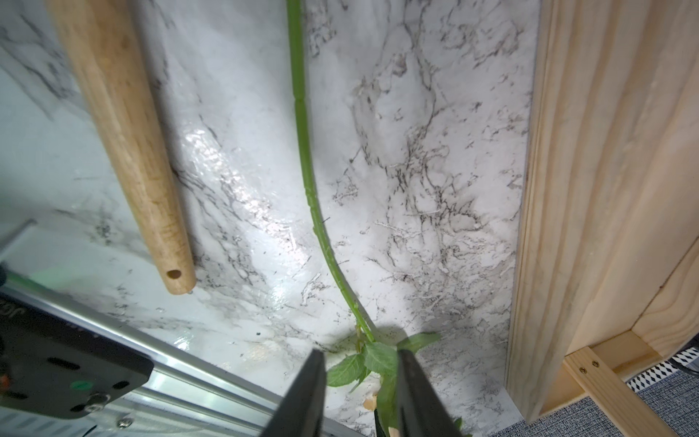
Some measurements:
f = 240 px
Q1. Sideways distance, fingertips to the wooden handle at [93, 23]? A rough figure will do. Don't use digits.
A1. Three inches left

Q2. Determine if the end effector, advanced 2.1 inches along its pointing direction, would still be short of the wooden handle at [93, 23].
A2. No

Q3. Quick one: in the hand's frame, is the wooden handle at [93, 23] up or down from the tool line, and how far? A rough figure will do. Don't use digits.
A3. Four inches up

